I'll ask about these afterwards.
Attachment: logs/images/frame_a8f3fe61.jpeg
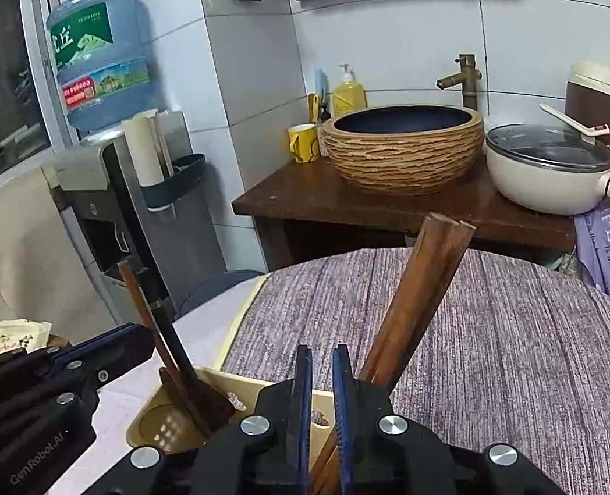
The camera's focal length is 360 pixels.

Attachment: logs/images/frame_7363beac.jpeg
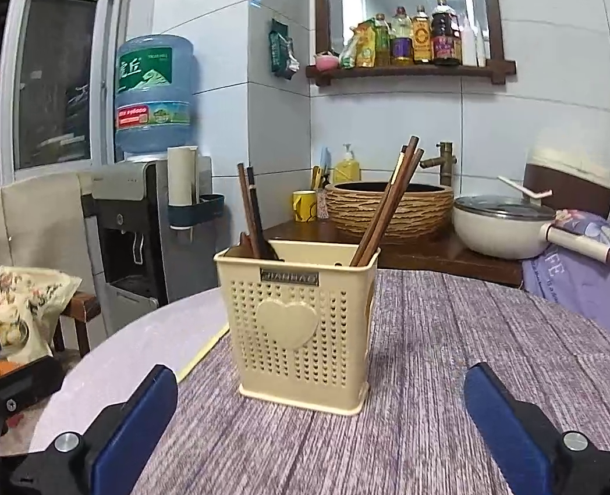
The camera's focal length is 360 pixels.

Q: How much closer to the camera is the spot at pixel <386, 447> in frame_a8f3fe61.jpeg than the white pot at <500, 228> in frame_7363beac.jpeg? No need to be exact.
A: 67 centimetres.
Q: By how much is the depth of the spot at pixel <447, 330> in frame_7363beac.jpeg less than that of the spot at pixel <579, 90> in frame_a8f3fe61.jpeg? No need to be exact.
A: 11 centimetres.
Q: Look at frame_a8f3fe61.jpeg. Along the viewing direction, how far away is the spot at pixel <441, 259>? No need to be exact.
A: 14 centimetres.
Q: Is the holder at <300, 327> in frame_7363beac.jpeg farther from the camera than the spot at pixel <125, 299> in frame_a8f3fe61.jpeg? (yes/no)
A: No.
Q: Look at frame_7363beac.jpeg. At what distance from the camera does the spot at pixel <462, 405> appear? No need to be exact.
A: 32 centimetres.
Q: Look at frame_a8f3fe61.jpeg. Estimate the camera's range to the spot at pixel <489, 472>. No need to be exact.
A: 6 centimetres.
